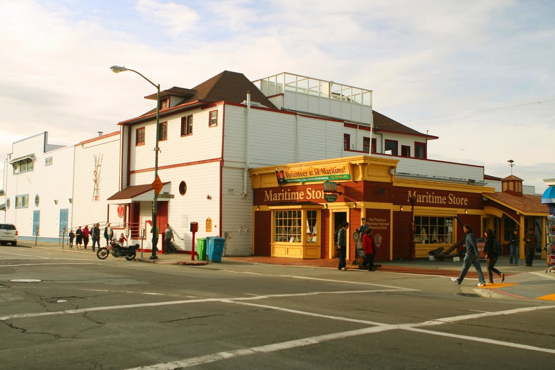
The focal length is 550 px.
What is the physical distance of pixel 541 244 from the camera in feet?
112

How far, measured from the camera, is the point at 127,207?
120 ft

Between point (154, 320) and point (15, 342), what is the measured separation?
2382 mm

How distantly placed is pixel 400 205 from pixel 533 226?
1010cm

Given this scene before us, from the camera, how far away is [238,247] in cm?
3036

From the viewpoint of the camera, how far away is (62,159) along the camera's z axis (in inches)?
1910

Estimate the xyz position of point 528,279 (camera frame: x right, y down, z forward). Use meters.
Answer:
(8.04, 3.01, 17.68)

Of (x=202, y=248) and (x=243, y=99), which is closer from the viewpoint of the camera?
(x=202, y=248)

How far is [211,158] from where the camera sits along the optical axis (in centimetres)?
3067

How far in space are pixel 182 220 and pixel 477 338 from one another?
2561cm

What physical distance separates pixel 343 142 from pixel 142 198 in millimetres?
13183

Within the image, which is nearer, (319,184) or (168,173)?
(319,184)

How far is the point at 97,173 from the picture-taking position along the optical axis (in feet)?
137

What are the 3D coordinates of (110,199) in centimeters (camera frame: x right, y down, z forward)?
(-1108, 96, 3670)

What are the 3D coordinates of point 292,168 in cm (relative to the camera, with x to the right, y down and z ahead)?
(78, -85, 2895)

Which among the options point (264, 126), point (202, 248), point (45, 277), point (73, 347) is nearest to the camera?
point (73, 347)

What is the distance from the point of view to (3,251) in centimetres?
3307

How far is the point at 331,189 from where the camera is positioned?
84.9 feet

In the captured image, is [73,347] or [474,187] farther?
[474,187]

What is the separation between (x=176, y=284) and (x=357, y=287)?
204 inches

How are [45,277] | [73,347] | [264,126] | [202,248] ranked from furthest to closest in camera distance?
[264,126]
[202,248]
[45,277]
[73,347]

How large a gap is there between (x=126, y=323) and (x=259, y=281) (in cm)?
783

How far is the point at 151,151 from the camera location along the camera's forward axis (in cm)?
3612
